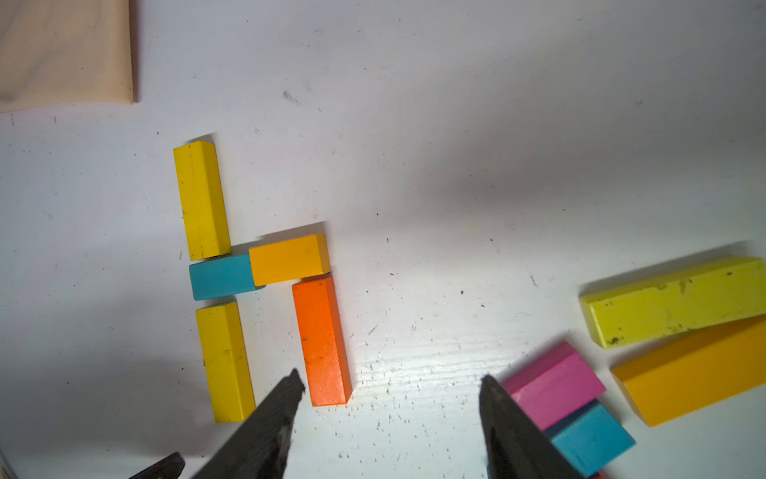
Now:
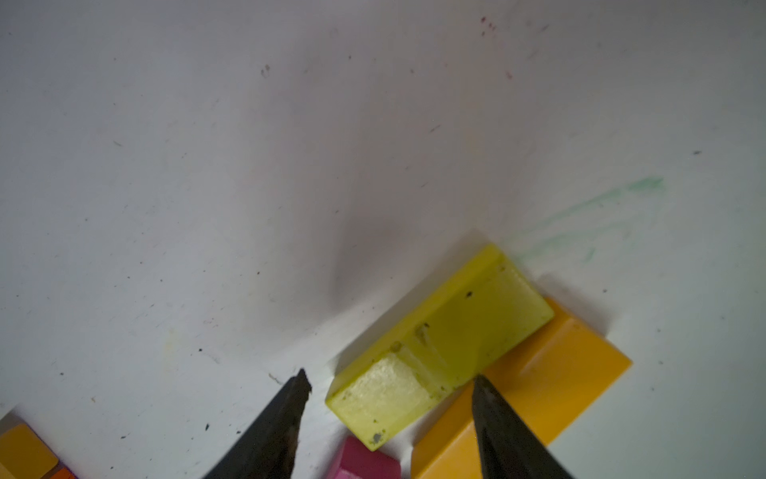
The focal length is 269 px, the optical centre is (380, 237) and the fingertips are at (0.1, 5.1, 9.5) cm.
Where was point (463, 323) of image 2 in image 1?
[716, 290]
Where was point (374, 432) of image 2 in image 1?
[614, 336]
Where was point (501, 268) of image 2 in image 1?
[758, 266]
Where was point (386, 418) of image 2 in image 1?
[629, 330]
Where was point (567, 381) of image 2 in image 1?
out of view
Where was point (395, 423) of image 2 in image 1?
[633, 336]
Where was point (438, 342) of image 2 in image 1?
[693, 294]
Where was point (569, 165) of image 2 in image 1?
out of view
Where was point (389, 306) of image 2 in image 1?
[644, 265]
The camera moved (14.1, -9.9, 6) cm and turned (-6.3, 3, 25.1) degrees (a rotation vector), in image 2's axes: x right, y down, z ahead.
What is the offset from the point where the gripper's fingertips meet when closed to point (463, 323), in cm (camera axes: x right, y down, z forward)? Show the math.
Match in image 1: (716, 290)
Lens distortion: small
Without the rotation = (716, 290) rotated by (6.3, -3, -25.1) degrees = (672, 122)
Parallax in x = 672 - 463 = 209 px
Pixels from centre = 672 - 380 = 292 px
Depth = (focal length * move right - pixels from centre * move ahead) / parallax = (269 * 14.1 - 292 * 6) / 209 = (3792.9 - 1752) / 209 = 2040.9 / 209 = 9.8 cm
Right of the camera: about 3.0 cm
Down from the camera: about 2.9 cm
From the fingertips = (right, down, depth) - fingertips = (3.0, 2.9, 9.8) - (0.1, 5.1, 9.5) = (2.9, -2.2, 0.3) cm
Between the fingers? no
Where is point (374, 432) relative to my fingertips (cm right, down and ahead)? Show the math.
Match in image 1: (614, 336)
Lens distortion: small
Without the rotation = (614, 336) rotated by (6.3, -3, -25.1) degrees = (600, 203)
Parallax in y = 203 - 432 = -229 px
Pixels from centre = 203 - 237 = -34 px
Depth = (focal length * move down - pixels from centre * move ahead) / parallax = (269 * (-9.9) - (-34) * 6) / (-229) = (-2663.1 - (-204)) / (-229) = -2459.1 / (-229) = 10.7 cm
Right of the camera: about -0.2 cm
Down from the camera: about 7.2 cm
From the fingertips = (right, down, depth) - fingertips = (-0.2, 7.2, 10.7) - (0.1, 5.1, 9.5) = (-0.3, 2.1, 1.2) cm
Between the fingers? no
